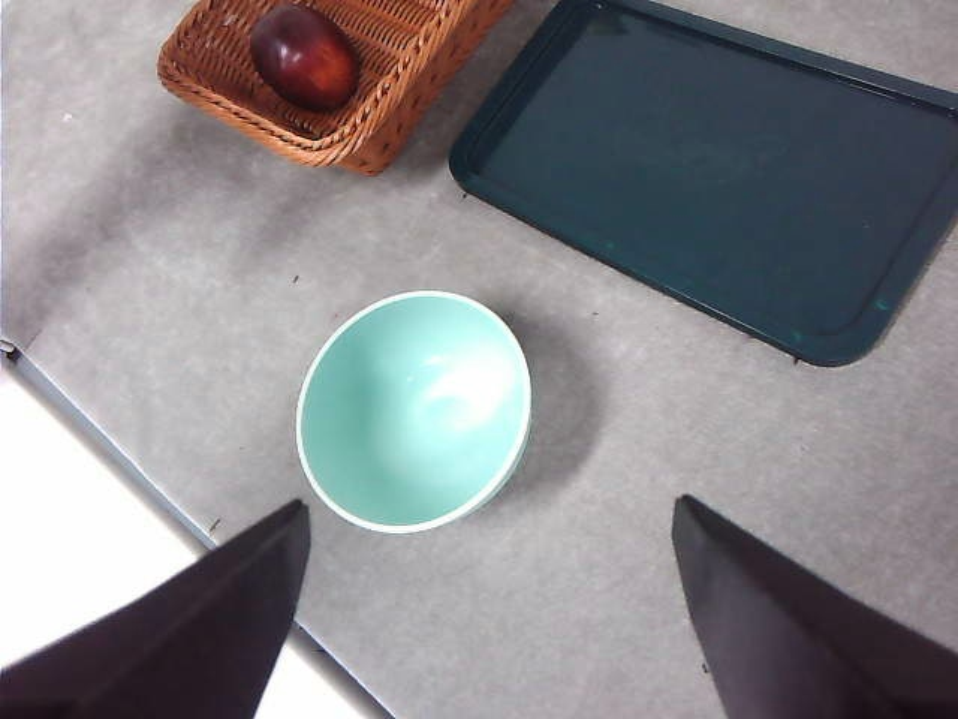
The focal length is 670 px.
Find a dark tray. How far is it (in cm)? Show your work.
Pixel: (770, 180)
Opposite edges: (522, 52), (931, 252)
Apparent span = sqrt((931 - 522)^2 + (252 - 52)^2) = 455 px
Actual span ≈ 26.8 cm
Depth = focal length * actual span / apparent span = 670 * 26.8 / 455 = 39.5 cm
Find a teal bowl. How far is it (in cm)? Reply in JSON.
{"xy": [413, 408], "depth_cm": 37.9}
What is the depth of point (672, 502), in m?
0.33
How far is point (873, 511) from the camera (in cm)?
30.1
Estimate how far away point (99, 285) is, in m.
0.49
